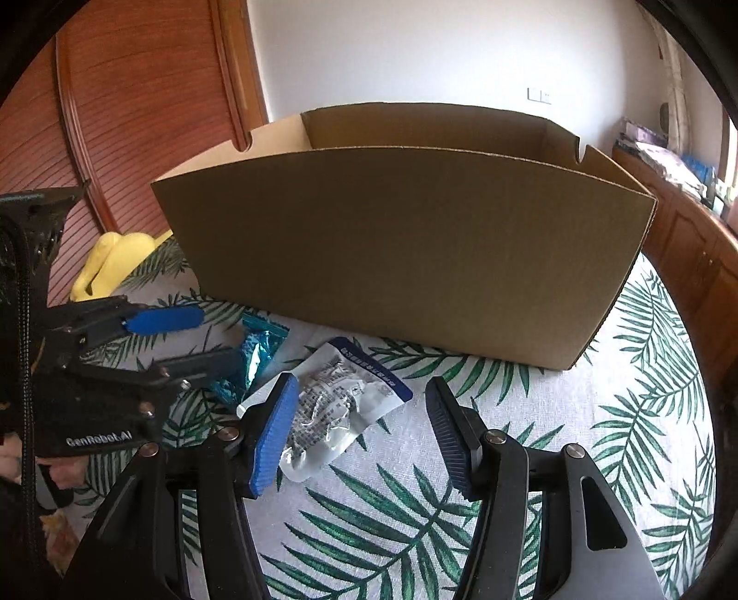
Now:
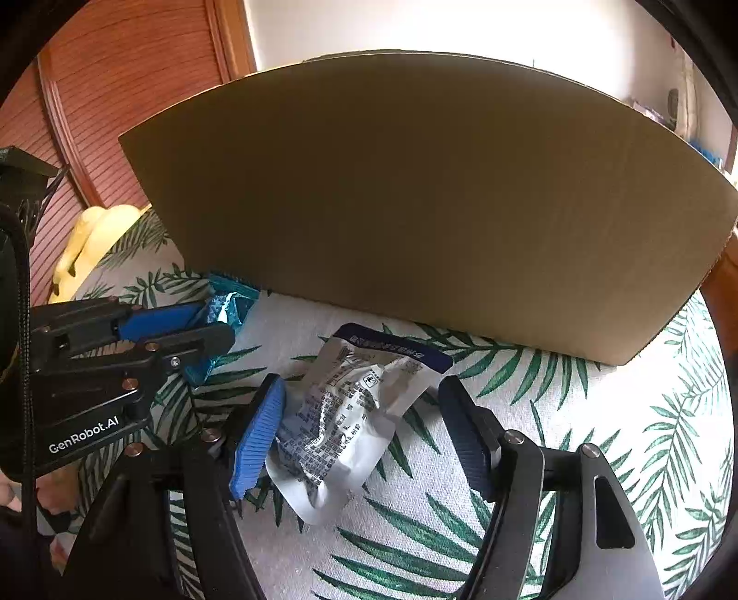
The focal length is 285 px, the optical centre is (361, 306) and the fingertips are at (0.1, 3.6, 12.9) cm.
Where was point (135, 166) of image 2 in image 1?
[167, 209]
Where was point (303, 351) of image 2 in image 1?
[293, 356]
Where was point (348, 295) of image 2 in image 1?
[330, 316]
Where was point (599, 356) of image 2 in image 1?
[539, 362]
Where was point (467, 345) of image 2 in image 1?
[419, 353]
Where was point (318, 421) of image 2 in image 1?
[312, 408]
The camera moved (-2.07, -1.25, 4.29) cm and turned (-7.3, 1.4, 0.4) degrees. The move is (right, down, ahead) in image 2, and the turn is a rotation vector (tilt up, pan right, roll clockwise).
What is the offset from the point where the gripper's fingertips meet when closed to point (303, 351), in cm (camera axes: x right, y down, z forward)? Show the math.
Match in image 1: (293, 356)
Lens distortion: small
Corrected for the turn = (293, 356) rotated by (7.3, -1.4, -0.4) degrees = (287, 320)
Disparity in y = 320 - 351 = -31 px
Pixels from centre = 320 - 306 = 14 px
Depth = (focal length * move down - pixels from centre * move ahead) / disparity = (285 * (-1.25) - 14 * 4.29) / (-31) = (-356.25 - 60.06) / (-31) = -416.31 / (-31) = 13.4 cm
Right of the camera = (x - centre x) * depth / focal length = (303 - 361) * 13.4 / 285 = -2.7 cm
Down from the camera = (y - centre y) * depth / focal length = (351 - 306) * 13.4 / 285 = 2.1 cm
From the fingertips = (right, down, depth) - fingertips = (-2.7, 2.1, 13.4) - (0.1, 3.6, 12.9) = (-2.8, -1.5, 0.5) cm
If I closed now, would that point be between the fingertips? maybe
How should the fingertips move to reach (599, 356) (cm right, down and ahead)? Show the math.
Match in image 1: (539, 362)
Lens distortion: too large to triangulate
Depth ≈ 11.0 cm
Right of the camera ≈ 12.7 cm
Down from the camera ≈ 2.7 cm
From the fingertips = (right, down, depth) - fingertips = (12.7, 2.7, 11.0) - (0.1, 3.6, 12.9) = (12.6, -0.9, -1.9) cm
If I closed now, would that point be between the fingertips? no
